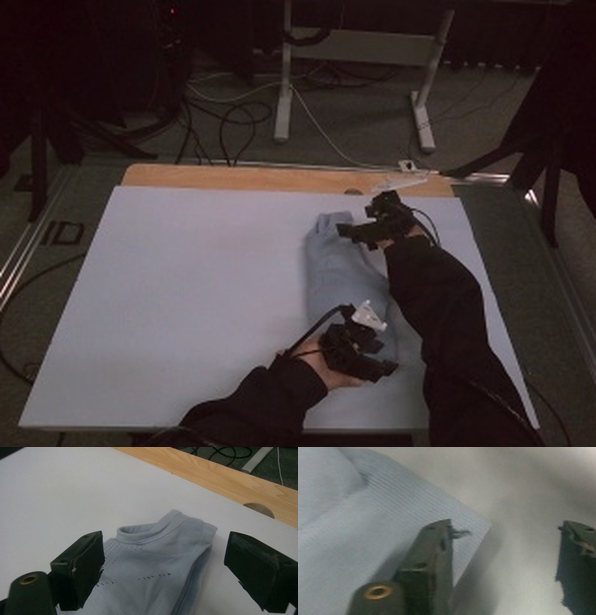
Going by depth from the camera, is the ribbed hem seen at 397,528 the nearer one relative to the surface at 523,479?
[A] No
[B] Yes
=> [B]
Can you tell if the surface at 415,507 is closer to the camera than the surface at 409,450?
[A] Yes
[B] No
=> [A]
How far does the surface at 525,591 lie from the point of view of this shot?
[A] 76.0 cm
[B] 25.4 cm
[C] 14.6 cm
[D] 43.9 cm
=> [C]
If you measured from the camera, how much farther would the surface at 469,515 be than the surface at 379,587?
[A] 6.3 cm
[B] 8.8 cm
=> [B]
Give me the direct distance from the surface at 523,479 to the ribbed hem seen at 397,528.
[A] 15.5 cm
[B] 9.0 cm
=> [B]
